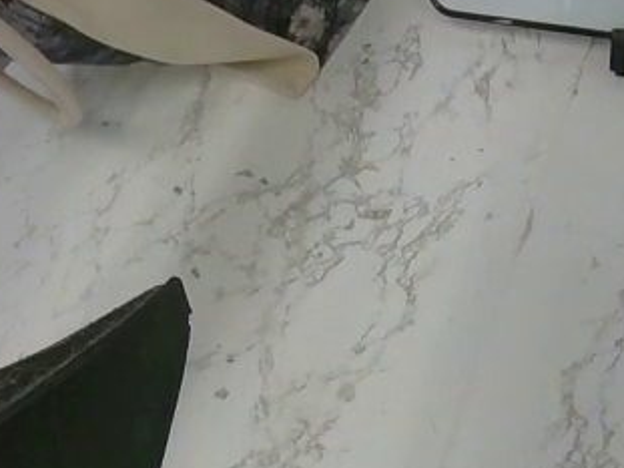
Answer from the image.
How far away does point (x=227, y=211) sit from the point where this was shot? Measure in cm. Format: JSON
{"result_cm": 64.3}
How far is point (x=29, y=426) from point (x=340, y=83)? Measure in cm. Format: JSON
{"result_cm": 58.8}
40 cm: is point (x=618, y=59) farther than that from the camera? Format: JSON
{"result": true}
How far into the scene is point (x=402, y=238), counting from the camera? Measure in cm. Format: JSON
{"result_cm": 56.8}
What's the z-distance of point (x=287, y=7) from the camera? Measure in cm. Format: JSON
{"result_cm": 67.5}
